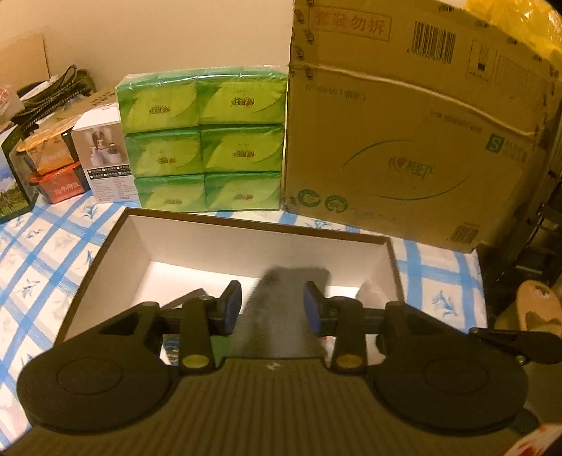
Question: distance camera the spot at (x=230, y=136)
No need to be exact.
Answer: 39 centimetres

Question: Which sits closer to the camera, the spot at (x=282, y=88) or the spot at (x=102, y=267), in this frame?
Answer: The spot at (x=102, y=267)

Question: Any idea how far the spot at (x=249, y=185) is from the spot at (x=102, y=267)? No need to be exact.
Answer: 28 centimetres

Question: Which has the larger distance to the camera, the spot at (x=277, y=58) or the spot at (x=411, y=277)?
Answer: The spot at (x=277, y=58)

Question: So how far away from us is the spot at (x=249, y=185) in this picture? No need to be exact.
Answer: 45 centimetres

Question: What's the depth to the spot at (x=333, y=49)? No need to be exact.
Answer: 27 centimetres

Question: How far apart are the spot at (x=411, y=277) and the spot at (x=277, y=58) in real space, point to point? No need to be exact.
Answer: 79 centimetres

